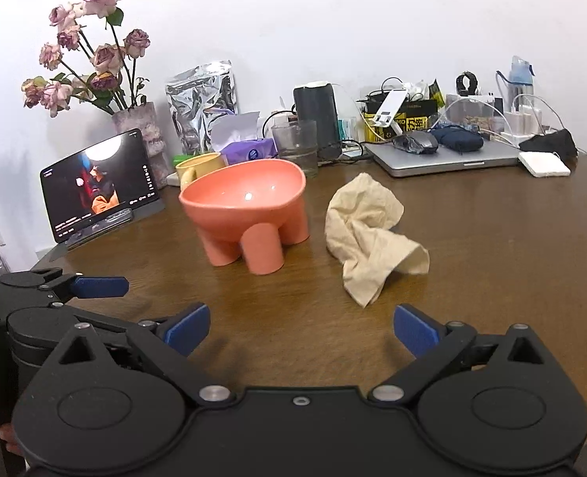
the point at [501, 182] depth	15in
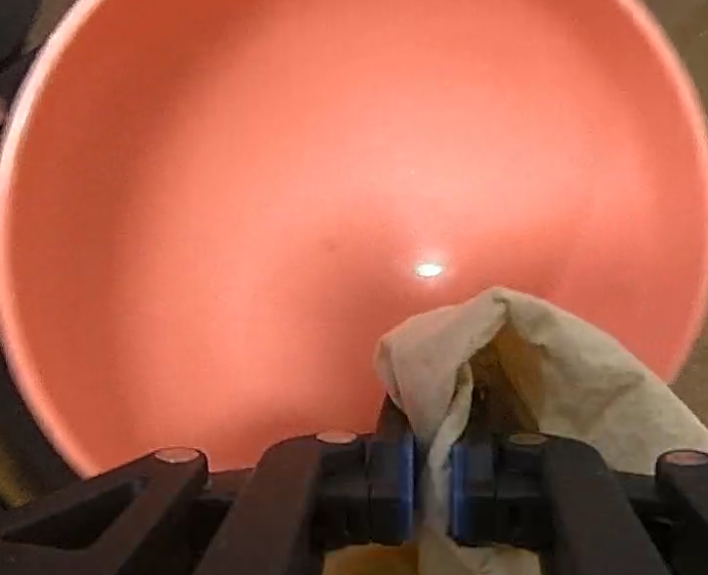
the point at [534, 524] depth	4in
